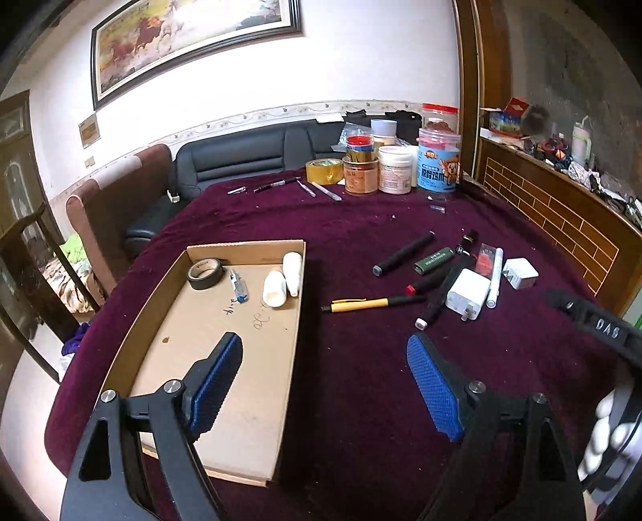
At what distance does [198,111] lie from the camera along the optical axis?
136.3 centimetres

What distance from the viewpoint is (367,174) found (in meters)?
0.520

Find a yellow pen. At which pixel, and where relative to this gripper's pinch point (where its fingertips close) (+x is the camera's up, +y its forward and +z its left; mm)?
(361, 303), offset (-4, 155, -46)

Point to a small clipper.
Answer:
(239,285)

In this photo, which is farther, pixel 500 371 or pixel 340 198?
pixel 340 198

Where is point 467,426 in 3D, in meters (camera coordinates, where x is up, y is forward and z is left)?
(-0.047, 0.053, -0.044)

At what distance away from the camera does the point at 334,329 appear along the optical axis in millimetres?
269

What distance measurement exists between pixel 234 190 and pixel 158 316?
1.571 feet

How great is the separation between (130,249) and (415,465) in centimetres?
157.2

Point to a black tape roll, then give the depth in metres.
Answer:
(206, 273), 0.352 metres

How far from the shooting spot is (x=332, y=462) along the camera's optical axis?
0.157 m

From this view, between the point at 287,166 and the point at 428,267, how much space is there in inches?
52.55

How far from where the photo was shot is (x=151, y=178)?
4.193 feet

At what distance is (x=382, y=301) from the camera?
28.5cm

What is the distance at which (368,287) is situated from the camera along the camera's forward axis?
31.8 centimetres

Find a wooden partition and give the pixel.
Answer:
(562,216)

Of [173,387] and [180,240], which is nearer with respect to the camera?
[173,387]

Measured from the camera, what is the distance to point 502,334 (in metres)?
0.233

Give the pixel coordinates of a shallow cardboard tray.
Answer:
[229,402]

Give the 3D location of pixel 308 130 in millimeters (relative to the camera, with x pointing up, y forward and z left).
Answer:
(884, 1371, 91)

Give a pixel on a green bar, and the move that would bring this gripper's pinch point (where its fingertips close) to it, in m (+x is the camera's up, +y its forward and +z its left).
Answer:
(433,261), offset (0.048, 0.200, -0.161)

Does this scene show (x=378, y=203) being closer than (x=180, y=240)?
No

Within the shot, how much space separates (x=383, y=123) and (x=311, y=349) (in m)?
0.583
